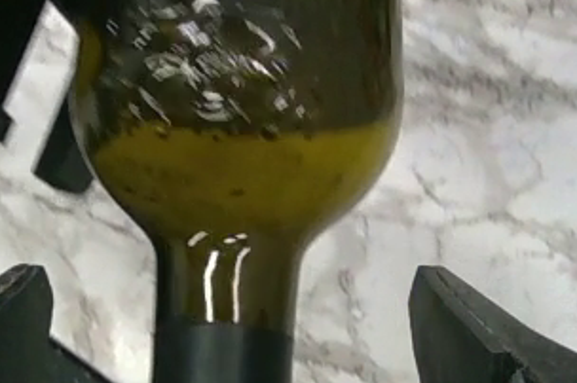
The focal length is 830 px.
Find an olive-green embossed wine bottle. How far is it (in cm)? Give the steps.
Location: (238, 78)
Edges: (95, 172), (378, 172)
Size in pixels = 378 - 95 = 283 px
Physical size: about 5.8 cm
Depth = focal length * physical size / size in pixels = 830 * 5.8 / 283 = 17.0 cm
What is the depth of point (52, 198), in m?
0.527
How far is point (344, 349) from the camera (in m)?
0.459
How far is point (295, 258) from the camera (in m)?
0.165
